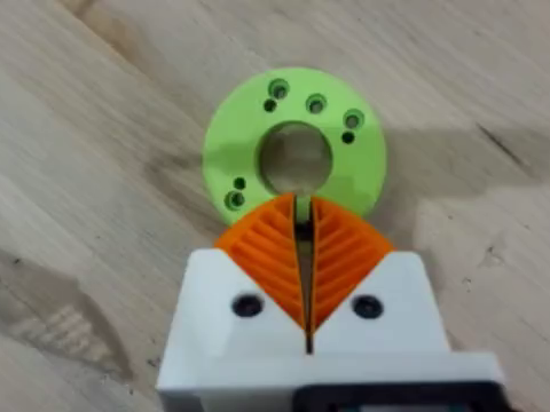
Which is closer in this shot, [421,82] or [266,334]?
[266,334]

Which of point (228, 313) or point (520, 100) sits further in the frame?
point (520, 100)

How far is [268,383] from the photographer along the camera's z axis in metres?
0.107

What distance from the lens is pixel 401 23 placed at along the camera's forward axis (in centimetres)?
21.0

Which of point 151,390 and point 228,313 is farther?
point 151,390

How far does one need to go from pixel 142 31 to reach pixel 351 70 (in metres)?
0.111

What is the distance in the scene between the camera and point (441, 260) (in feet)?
0.711

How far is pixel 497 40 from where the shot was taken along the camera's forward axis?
20.6cm

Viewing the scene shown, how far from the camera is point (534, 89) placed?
206 millimetres

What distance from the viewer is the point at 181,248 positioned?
0.229 metres

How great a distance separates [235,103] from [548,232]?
0.568 feet

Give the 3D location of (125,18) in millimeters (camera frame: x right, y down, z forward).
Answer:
(-78, -99, 223)

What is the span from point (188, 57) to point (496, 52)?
15.9 centimetres

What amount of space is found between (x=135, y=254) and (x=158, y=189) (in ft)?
0.125

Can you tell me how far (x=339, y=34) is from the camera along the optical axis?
21.3 cm

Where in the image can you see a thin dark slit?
(301, 212)

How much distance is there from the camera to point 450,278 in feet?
0.712

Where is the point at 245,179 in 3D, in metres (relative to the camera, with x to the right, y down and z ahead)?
(-0.014, -0.013, 0.204)
